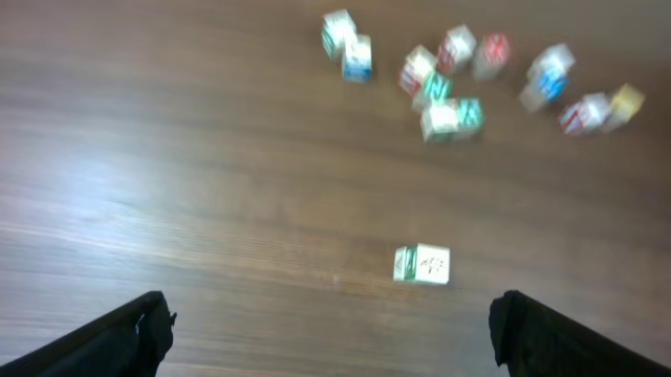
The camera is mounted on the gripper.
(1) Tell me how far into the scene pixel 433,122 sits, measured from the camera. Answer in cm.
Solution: 37.8 cm
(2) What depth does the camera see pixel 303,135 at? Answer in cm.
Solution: 38.3 cm
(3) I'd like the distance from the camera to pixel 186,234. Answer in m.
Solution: 0.333 m
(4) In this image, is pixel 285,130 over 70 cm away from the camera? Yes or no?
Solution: No
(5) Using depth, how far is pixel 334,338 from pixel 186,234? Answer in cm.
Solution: 17.7 cm
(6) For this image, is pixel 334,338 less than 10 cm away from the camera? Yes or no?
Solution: No
